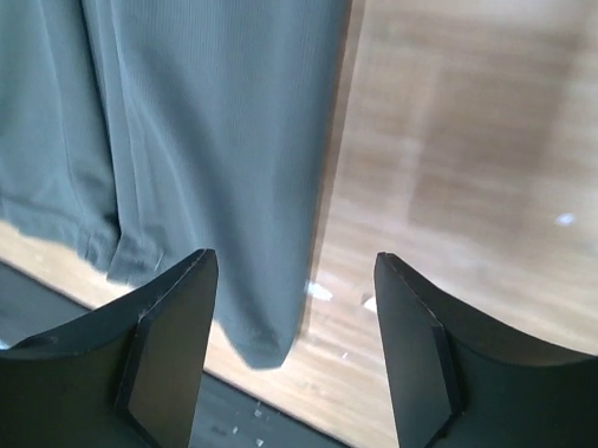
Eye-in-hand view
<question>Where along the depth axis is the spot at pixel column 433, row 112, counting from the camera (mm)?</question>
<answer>142</answer>
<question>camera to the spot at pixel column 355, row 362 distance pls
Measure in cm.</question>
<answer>21.4</answer>
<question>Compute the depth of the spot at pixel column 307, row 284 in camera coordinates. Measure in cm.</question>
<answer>20.4</answer>
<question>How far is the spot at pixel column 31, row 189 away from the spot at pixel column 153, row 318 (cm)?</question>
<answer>22.2</answer>
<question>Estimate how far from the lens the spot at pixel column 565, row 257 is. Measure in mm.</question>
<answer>144</answer>
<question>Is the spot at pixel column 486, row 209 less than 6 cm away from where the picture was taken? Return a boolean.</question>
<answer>false</answer>
